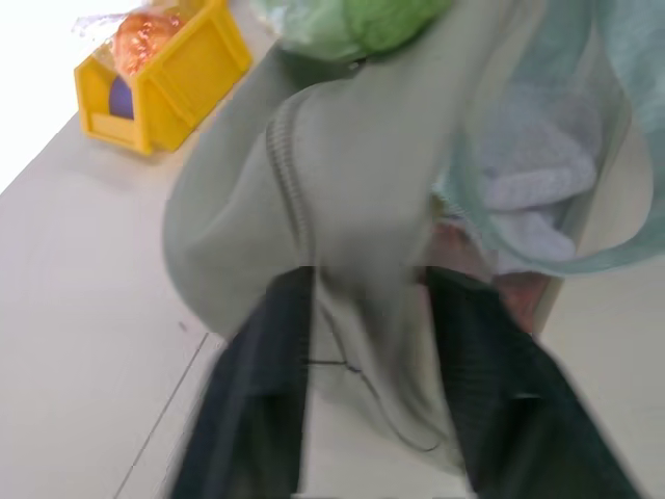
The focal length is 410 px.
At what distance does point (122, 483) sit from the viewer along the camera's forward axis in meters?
0.233

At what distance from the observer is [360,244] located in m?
0.095

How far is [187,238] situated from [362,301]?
0.051 meters

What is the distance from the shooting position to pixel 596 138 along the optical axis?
8.45 inches

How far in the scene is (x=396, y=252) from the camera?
3.60 inches

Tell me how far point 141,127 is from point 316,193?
322 mm

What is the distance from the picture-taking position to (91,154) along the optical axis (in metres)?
0.449

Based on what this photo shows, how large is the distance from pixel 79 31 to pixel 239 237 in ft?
1.262

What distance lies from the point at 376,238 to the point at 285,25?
0.055 metres

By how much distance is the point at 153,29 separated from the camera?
1.214 feet

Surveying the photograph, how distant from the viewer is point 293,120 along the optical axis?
0.103 m

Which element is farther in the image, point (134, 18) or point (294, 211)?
point (134, 18)

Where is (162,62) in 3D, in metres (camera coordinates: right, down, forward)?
(-0.148, -0.163, 0.353)

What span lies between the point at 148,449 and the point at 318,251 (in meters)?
0.210

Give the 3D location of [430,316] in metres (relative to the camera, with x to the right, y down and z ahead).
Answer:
(0.022, 0.015, 0.095)

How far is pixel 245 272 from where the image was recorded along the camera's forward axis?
113mm

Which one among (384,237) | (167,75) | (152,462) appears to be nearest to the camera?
(384,237)

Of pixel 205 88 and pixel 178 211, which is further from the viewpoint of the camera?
pixel 205 88

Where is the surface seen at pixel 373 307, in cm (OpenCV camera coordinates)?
(1.0, 1.4, 10.0)

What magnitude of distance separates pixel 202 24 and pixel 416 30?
34.5 cm

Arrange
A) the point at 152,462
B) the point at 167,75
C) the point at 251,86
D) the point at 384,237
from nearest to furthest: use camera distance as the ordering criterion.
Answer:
the point at 384,237
the point at 251,86
the point at 152,462
the point at 167,75

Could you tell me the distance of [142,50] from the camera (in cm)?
36.4

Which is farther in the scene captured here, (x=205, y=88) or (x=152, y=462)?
(x=205, y=88)
